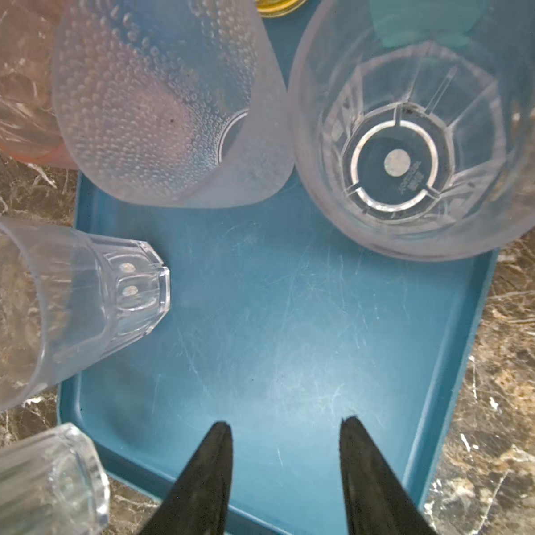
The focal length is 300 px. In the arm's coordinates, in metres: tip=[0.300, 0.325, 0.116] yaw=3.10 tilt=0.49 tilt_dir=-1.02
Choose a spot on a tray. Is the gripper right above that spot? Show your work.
Tray: at (309, 331)
Spot straight below the gripper: (327, 341)
Error right in the image ≈ -0.011 m
Error up in the image ≈ 0.006 m
Image right, in the arm's axes = (cos(yaw), sin(yaw)) = (cos(3.10), sin(3.10)) = (-0.999, 0.042)
Image up, in the arm's axes = (-sin(yaw), cos(yaw)) = (-0.042, -0.999)
Move = error right · image right + error up · image up = -0.011 · (-0.999, 0.042) + 0.006 · (-0.042, -0.999) = (0.011, -0.006) m
New position = tip + move = (0.300, 0.325) + (0.011, -0.006) = (0.311, 0.319) m
Length of the move = √(0.011² + (-0.006)²) = 0.013 m
Lined up (within 0.02 m)? 0.013 < 0.02, so yes
